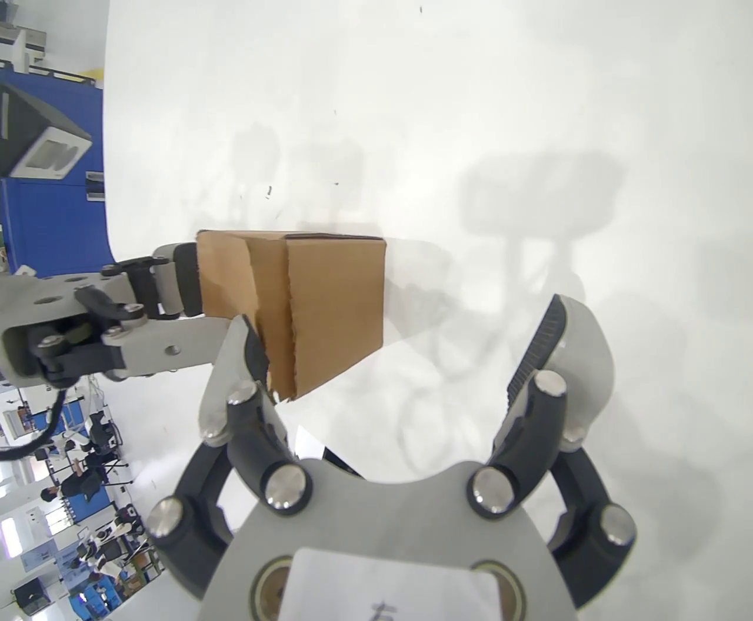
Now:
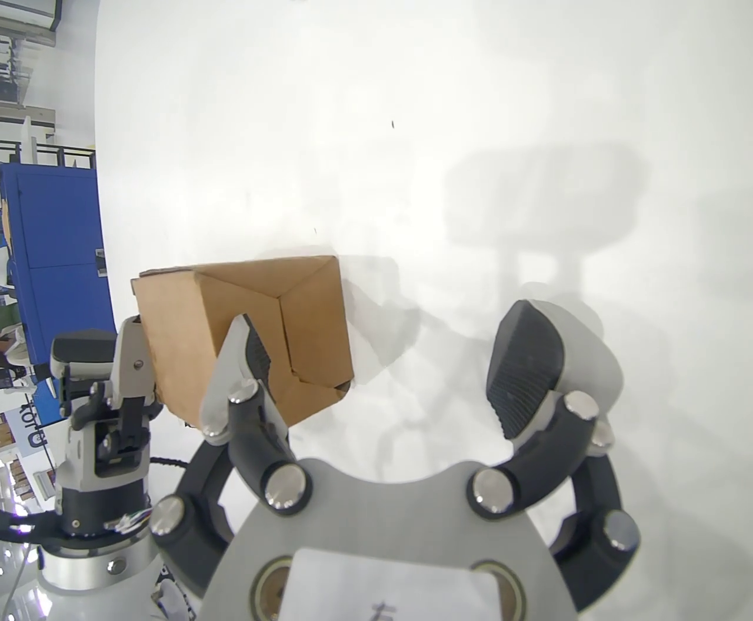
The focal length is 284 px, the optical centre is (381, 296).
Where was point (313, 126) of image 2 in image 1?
[347, 11]
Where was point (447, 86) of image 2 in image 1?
out of view
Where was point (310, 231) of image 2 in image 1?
[331, 113]
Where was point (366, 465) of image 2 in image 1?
hidden
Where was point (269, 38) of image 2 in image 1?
out of view
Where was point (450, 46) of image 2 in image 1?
out of view
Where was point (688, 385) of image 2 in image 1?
[637, 229]
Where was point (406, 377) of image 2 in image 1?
[403, 245]
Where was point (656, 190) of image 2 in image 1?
[628, 67]
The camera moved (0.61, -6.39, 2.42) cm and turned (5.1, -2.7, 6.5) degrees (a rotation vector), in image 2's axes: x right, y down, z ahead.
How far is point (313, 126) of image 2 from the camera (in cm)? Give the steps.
In image 1: (347, 11)
Lens distortion: too large to triangulate
Depth ≈ 16.7 cm
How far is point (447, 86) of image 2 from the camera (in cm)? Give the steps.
In image 1: out of view, so can't triangulate
Depth ≈ 12.3 cm
